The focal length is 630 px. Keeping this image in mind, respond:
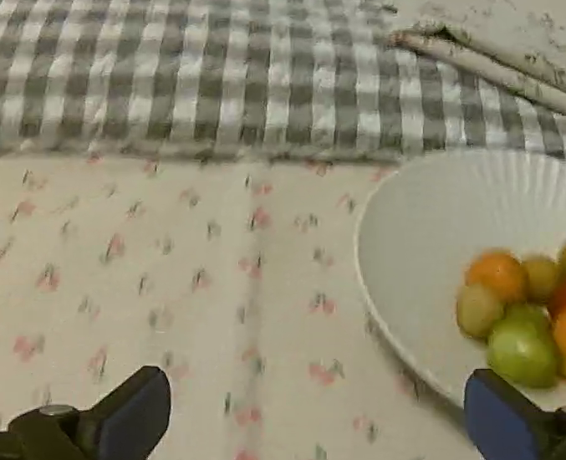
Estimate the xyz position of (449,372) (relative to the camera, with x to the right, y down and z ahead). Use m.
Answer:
(0.074, 0.064, 0.266)

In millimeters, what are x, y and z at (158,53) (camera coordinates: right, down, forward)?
(-89, -125, 424)

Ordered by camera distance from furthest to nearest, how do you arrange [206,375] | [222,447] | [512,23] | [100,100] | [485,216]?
[512,23] → [100,100] → [485,216] → [206,375] → [222,447]

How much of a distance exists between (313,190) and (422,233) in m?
0.086

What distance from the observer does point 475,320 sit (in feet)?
0.961

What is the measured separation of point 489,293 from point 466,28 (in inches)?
9.45

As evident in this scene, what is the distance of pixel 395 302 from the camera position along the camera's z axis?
0.972 feet

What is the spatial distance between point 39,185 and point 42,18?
0.455 feet

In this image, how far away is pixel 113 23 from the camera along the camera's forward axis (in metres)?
0.437

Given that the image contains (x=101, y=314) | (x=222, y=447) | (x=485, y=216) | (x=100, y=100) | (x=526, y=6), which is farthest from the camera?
(x=526, y=6)

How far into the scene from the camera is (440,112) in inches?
16.73

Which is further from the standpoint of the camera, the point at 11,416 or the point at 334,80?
the point at 334,80

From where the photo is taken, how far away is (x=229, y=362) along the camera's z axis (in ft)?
0.978

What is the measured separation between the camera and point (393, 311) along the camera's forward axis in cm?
28.7

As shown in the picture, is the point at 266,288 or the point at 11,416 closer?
the point at 11,416

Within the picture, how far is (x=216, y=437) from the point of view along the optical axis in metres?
0.268

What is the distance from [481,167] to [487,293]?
11.2 centimetres

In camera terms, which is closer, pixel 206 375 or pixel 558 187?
pixel 206 375

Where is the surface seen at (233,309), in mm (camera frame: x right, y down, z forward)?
(-26, 41, 323)

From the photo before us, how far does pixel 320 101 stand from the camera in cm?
42.1

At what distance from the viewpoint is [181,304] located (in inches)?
12.81

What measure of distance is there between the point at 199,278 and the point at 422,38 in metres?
0.251

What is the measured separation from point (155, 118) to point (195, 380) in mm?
194
